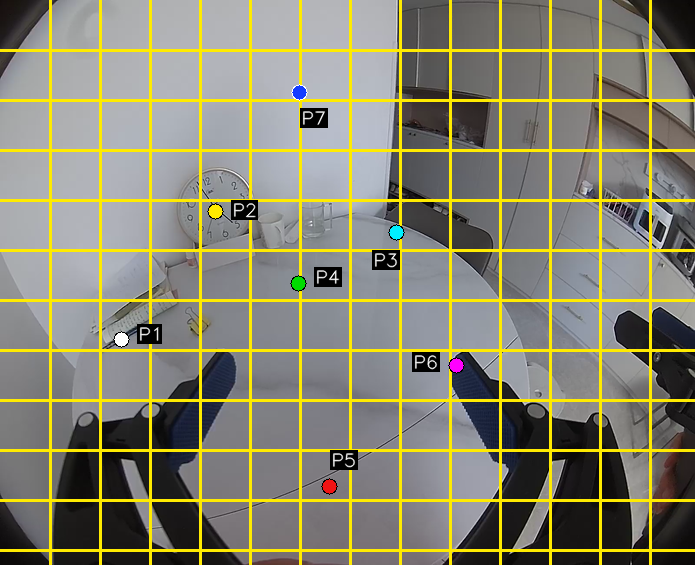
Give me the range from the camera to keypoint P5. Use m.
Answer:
0.339 m
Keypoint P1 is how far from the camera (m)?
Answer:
0.529 m
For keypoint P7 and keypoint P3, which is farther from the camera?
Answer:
keypoint P3
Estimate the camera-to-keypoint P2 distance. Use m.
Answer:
0.755 m
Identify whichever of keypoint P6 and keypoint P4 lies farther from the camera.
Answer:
keypoint P4
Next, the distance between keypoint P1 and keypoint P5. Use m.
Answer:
0.635 m
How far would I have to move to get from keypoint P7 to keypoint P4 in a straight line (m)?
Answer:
0.629 m
